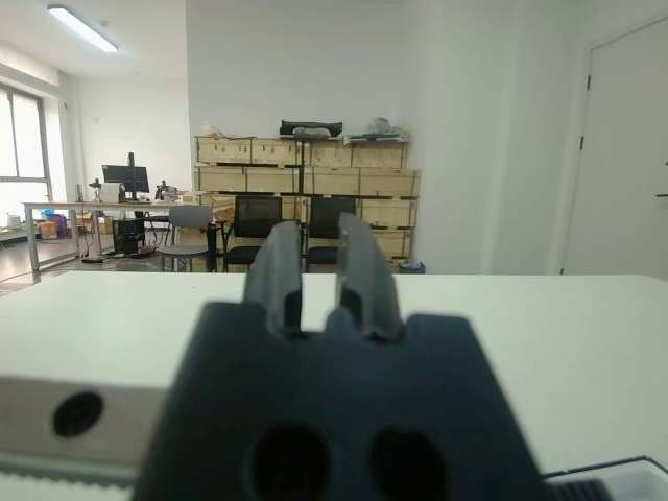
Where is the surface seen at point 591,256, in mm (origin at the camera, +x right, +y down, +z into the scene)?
(1899, 31, 2100)

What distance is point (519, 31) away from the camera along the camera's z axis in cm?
221.6

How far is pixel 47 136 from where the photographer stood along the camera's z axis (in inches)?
164.12

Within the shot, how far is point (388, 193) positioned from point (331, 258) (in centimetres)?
84.4

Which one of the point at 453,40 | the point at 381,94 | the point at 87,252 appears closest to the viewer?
the point at 453,40

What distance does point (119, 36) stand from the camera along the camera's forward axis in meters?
3.332

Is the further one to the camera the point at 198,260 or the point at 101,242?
the point at 101,242

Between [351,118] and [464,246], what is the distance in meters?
1.503

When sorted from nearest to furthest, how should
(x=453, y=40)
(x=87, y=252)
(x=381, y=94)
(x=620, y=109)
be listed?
1. (x=620, y=109)
2. (x=453, y=40)
3. (x=381, y=94)
4. (x=87, y=252)

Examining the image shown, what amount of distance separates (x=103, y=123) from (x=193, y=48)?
7.871ft

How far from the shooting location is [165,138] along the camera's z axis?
421.7 cm

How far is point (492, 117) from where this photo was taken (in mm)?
2362

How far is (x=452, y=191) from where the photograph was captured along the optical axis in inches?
97.74

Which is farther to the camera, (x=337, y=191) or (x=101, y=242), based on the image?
(x=101, y=242)

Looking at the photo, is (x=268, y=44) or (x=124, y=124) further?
(x=124, y=124)

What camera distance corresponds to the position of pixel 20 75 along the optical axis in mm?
3626

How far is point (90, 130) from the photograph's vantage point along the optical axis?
13.783ft

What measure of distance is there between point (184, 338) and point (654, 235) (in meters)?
2.448

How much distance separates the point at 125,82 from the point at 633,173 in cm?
533.0

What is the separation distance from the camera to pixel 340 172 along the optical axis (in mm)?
2740

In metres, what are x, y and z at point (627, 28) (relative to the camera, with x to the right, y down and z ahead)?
(1.946, -1.393, 1.791)

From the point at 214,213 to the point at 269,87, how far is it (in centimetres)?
127.4

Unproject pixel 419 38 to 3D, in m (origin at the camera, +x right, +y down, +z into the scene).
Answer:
(0.843, -1.746, 2.503)
